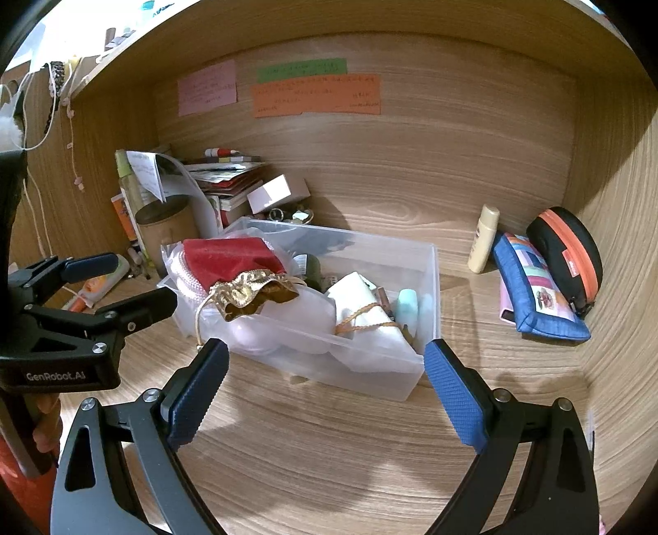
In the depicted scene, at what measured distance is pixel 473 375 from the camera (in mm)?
77

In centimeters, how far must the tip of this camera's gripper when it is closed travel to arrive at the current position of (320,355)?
6.0

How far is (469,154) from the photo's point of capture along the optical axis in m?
0.291

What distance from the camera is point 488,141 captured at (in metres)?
0.268

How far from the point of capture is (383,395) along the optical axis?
0.195 m

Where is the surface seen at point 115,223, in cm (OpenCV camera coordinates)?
(-40.4, -9.7, 35.8)

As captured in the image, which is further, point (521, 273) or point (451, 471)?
point (521, 273)

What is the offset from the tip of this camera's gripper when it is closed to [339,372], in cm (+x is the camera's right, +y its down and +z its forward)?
(1.0, 4.3, 6.4)

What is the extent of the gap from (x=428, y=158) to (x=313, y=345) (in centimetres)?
30.2

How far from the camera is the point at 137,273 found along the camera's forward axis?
0.358 metres

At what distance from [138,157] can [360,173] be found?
1.083 ft

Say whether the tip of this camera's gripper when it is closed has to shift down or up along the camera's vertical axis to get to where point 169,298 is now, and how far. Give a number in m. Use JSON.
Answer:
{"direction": "up", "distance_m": 0.022}

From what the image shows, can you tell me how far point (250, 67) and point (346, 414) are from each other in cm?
48.4

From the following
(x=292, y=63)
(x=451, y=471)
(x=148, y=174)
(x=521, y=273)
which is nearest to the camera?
(x=451, y=471)

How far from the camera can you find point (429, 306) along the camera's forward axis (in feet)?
0.683

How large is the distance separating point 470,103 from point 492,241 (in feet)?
0.652

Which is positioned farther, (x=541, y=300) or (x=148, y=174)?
(x=148, y=174)

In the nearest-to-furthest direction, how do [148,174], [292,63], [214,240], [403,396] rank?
[403,396] < [214,240] < [148,174] < [292,63]

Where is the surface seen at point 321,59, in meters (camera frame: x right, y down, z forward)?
(-0.006, -0.310, 0.270)

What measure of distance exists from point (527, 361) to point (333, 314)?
230mm

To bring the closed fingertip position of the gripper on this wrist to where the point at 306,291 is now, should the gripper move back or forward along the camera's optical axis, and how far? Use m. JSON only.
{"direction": "forward", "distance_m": 0.057}

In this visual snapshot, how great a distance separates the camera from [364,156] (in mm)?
346

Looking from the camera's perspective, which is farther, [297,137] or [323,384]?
[297,137]

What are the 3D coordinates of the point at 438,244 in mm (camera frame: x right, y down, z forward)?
(185, -48, 385)

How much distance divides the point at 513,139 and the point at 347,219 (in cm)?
30.2

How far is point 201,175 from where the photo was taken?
31.8cm

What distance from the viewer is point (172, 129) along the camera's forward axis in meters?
0.393
